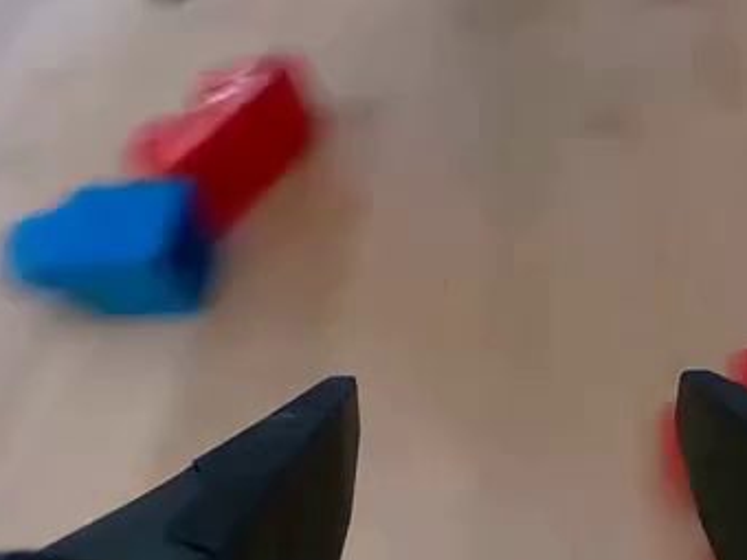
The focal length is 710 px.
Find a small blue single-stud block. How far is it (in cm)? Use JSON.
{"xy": [115, 251], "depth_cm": 21.0}
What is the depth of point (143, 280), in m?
0.218
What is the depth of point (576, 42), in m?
0.297
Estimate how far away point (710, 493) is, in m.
0.095
